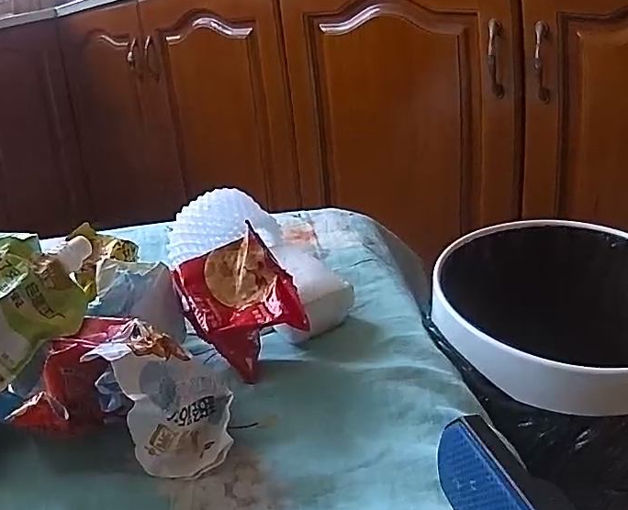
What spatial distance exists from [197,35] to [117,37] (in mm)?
335

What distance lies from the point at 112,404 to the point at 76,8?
147.9cm

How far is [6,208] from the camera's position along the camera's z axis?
1.494 meters

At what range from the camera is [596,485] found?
0.939ft

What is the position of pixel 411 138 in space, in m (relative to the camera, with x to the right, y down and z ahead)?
(0.164, -0.188, 0.913)

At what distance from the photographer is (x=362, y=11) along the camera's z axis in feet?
2.847

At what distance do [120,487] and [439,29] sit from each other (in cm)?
76.8

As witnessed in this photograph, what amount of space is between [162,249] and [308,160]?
0.625 meters

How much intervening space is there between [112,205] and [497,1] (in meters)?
1.287

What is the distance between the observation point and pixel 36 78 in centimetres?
147.2

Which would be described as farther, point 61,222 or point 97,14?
point 61,222

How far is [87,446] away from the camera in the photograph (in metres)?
0.270

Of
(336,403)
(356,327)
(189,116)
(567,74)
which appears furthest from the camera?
(189,116)

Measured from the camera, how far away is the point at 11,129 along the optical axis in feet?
4.763

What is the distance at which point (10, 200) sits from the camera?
149.8cm

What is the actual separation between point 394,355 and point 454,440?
0.225 metres

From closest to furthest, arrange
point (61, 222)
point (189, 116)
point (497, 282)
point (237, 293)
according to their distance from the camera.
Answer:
1. point (237, 293)
2. point (497, 282)
3. point (189, 116)
4. point (61, 222)

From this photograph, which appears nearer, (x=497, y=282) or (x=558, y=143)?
(x=497, y=282)

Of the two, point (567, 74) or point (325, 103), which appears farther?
point (325, 103)

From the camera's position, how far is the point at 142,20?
1.232 m

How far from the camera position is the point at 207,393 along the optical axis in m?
0.267

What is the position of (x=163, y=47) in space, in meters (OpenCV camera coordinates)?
(-0.333, -0.484, 1.218)

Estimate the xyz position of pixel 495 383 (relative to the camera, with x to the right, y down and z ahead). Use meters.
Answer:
(0.104, 0.071, 0.303)
